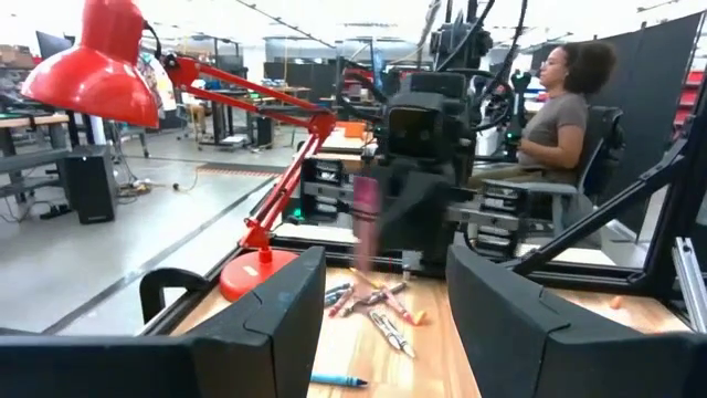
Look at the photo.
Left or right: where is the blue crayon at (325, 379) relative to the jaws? left
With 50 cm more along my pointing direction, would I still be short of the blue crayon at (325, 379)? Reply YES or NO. NO
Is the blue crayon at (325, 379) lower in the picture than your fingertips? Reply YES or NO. YES
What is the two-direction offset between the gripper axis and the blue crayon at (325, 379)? 4.5 cm left, 27.2 cm down
